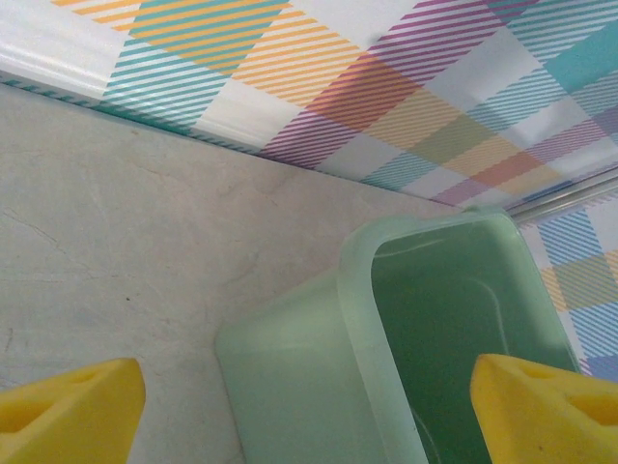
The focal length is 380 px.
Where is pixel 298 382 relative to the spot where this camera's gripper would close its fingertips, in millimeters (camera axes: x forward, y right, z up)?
(141, -4, -57)

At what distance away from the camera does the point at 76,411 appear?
0.068 metres

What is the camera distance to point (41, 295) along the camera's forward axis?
258 mm

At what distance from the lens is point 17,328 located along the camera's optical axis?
0.244 metres

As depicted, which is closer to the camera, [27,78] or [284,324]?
[284,324]

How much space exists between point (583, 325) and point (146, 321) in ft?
2.519

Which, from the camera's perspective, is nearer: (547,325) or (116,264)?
(116,264)

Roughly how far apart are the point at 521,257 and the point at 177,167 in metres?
0.329

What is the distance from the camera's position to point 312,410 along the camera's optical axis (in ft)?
0.740

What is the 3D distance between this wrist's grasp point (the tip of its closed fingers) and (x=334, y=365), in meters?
0.119

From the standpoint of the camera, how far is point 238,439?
1.015ft

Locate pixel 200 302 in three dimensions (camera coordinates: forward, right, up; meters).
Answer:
(0.332, -0.090, -0.060)

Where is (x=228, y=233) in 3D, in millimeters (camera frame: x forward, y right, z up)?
(374, -74, 0)

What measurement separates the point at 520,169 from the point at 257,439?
579 mm

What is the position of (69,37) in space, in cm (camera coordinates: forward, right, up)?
(27.9, -17.5, 14.6)

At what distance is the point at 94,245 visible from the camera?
29.2cm

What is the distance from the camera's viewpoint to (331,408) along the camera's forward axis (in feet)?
0.693

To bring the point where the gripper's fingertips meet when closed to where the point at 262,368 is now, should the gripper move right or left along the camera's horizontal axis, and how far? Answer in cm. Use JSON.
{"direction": "left", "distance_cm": 3.0}

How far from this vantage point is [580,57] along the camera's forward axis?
1.256 ft

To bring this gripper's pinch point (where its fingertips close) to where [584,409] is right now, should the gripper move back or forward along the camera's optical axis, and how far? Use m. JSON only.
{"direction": "back", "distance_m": 0.023}

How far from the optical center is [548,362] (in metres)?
0.331

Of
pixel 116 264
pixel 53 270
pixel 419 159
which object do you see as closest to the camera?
pixel 53 270

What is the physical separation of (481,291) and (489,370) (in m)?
0.307

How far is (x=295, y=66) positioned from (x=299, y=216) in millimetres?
169

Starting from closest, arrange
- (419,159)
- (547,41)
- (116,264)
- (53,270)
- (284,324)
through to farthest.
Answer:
1. (284,324)
2. (53,270)
3. (116,264)
4. (547,41)
5. (419,159)

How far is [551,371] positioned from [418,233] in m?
0.159

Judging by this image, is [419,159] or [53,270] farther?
[419,159]
